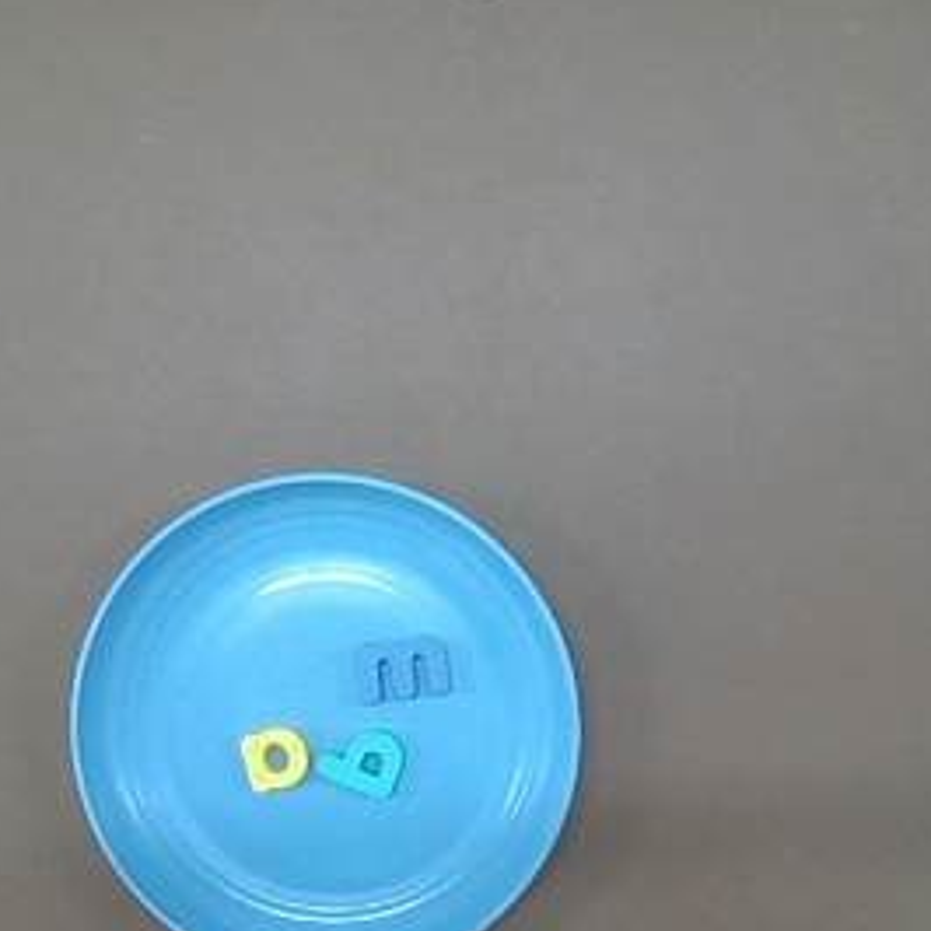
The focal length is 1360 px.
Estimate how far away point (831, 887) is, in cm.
54.0
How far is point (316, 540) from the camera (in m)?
0.539
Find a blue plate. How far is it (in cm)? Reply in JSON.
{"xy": [327, 687], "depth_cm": 54.3}
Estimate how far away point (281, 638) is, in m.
0.543
